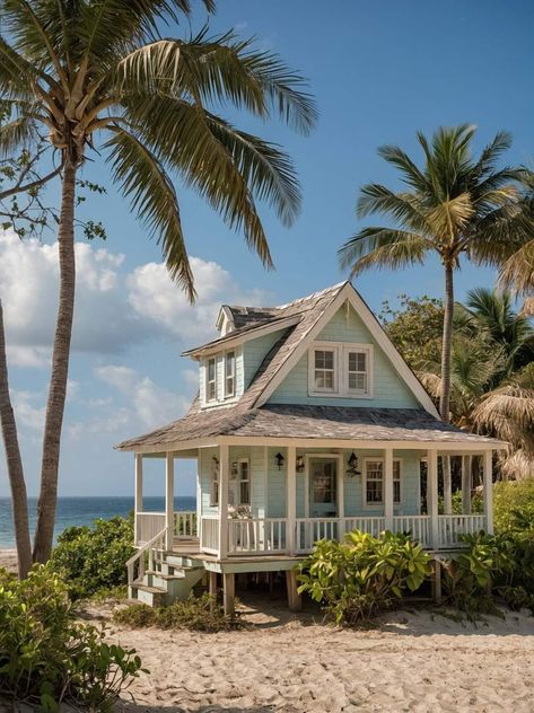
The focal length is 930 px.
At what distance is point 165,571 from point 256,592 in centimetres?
227

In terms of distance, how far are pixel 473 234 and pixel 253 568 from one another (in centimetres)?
1343

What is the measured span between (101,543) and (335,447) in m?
7.61

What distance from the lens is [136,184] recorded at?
1802 centimetres

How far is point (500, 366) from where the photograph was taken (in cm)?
3766

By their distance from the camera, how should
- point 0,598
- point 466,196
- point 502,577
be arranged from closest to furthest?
point 0,598 → point 502,577 → point 466,196

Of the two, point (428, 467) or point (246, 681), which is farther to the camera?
point (428, 467)

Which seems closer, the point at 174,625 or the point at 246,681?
the point at 246,681

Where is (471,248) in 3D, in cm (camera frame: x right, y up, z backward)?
(606, 320, -2766)

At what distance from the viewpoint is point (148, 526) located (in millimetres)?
22594

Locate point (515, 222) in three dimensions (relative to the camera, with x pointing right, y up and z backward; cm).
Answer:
(715, 385, -2686)

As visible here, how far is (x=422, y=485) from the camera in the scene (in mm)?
37656

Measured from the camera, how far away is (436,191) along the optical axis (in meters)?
27.5

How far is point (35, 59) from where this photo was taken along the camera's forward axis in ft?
55.1

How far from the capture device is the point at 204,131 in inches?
620

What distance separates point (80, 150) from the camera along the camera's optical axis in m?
16.8

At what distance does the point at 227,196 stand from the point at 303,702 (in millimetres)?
8823

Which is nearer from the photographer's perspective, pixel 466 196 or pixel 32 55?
pixel 32 55

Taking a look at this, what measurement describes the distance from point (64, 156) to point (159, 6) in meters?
3.12

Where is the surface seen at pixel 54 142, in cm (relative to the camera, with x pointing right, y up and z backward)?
(-383, 386, -1684)

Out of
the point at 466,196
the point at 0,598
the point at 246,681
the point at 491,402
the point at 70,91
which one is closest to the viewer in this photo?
the point at 0,598

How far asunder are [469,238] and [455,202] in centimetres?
189

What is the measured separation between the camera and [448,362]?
27625 mm
